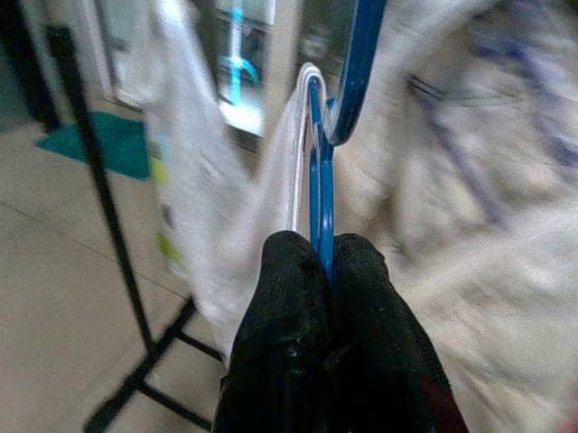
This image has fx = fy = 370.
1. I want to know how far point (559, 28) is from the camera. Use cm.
20.1 cm.
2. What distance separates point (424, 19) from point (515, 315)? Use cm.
19.2 cm.
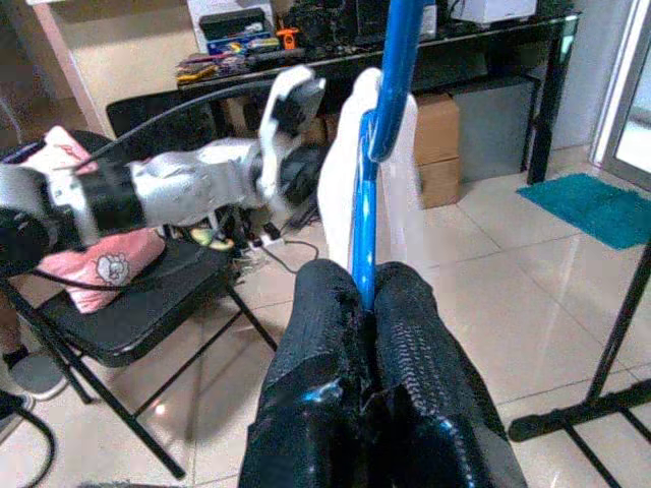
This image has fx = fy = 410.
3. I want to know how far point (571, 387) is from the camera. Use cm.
97.7 cm.
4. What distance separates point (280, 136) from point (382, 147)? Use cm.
26.1 cm.
